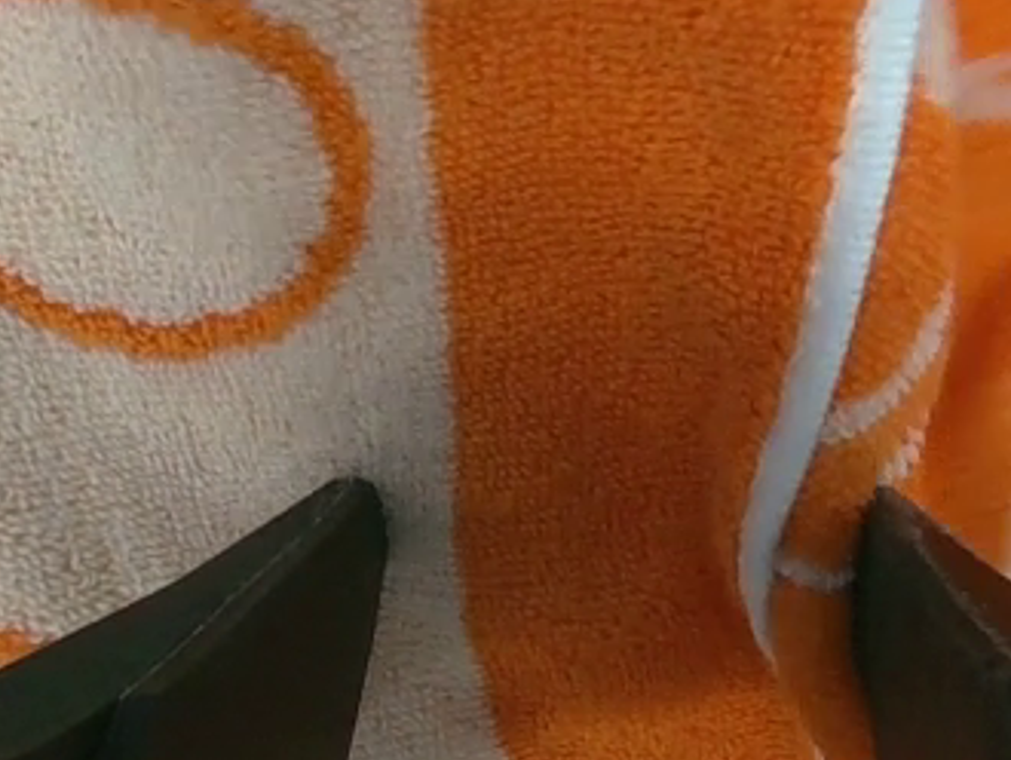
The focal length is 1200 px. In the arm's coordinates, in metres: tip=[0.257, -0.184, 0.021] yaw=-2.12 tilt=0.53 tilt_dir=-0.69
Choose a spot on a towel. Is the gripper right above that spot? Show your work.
Towel: pixel (638, 65)
Going straight down, the gripper lands at: (609, 510)
Gap right in the image ≈ 0.003 m
Gap up in the image ≈ 0.056 m
Image right, in the arm's axes = (cos(yaw), sin(yaw)) = (cos(-2.12), sin(-2.12)) = (-0.522, -0.853)
Image up, in the arm's axes = (-sin(yaw), cos(yaw)) = (0.853, -0.522)
Move = gap right * image right + gap up * image up = 0.003 * (-0.522, -0.853) + 0.056 * (0.853, -0.522) = (0.046, -0.032) m
Goal = tip + move = (0.257, -0.184) + (0.046, -0.032) = (0.303, -0.216) m
Length of the move = sqrt(0.046^2 + (-0.032)^2) = 0.056 m
Lined up (within 0.02 m)? 0.056 >= 0.02, so no
